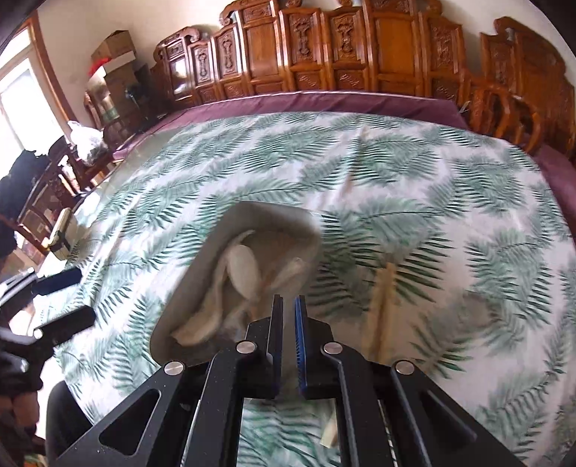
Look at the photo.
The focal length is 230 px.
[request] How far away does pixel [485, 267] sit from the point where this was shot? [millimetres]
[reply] It's about 205 millimetres away.
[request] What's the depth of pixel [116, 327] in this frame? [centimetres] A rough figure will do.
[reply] Somewhere near 25 centimetres.
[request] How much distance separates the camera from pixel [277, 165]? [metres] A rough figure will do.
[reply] 0.40 metres or so.
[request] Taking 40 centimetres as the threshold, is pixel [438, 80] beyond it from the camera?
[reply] Yes
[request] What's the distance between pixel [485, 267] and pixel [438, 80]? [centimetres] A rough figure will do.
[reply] I'd say 104 centimetres.
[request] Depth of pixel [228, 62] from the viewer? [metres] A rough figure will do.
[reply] 1.09 metres, roughly.
